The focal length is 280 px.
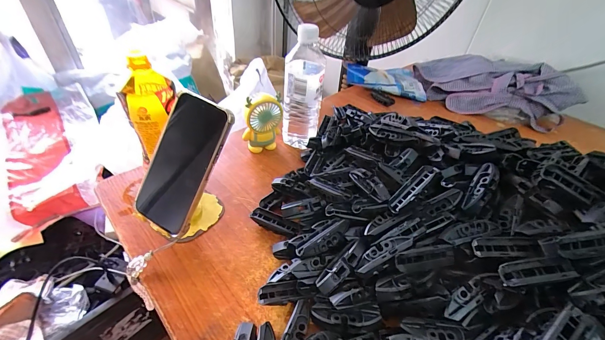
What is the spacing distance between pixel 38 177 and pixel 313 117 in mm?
702

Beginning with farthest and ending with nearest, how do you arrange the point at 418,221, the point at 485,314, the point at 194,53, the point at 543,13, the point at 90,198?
1. the point at 194,53
2. the point at 543,13
3. the point at 90,198
4. the point at 418,221
5. the point at 485,314

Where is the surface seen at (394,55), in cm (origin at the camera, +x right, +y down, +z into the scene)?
(25.2, -31.3, 75.2)

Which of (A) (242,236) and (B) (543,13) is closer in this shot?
(A) (242,236)

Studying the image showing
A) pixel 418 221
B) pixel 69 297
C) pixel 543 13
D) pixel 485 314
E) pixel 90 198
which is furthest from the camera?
pixel 543 13

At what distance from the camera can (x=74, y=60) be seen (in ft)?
2.883

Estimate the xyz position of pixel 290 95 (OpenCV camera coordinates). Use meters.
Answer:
(-0.021, -0.129, 0.478)

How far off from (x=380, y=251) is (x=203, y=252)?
8.65 inches

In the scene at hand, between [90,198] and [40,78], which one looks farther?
[40,78]

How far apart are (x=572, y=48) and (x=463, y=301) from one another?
98.4cm

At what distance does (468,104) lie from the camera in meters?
0.714

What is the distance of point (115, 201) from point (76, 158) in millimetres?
456

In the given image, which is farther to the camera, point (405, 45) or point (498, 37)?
point (498, 37)

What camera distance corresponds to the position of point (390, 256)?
0.295m

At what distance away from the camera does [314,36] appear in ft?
1.434

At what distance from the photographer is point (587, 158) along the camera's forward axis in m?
0.334

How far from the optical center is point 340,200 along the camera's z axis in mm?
365

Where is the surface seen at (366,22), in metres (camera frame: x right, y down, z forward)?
(0.152, -0.350, 0.654)

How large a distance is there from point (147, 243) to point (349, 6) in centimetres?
63.9

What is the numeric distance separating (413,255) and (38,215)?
2.612 ft

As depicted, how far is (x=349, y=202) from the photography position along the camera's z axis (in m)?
0.360

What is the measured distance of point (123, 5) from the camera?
1.944 meters

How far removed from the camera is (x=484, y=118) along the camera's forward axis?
0.709 m
